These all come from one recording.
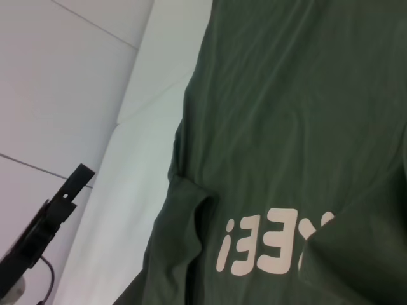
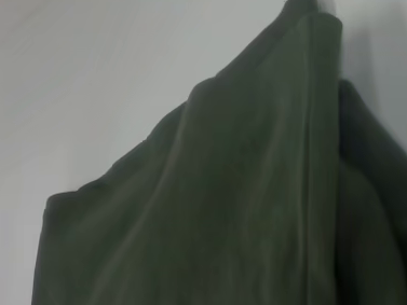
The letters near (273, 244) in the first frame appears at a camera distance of 318 mm.
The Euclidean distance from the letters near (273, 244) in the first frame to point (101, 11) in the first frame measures 915 mm.
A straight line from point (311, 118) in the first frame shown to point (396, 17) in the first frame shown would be 102 mm long.
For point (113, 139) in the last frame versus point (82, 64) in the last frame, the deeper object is point (82, 64) in the last frame.
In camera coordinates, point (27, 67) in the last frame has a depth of 618 mm.
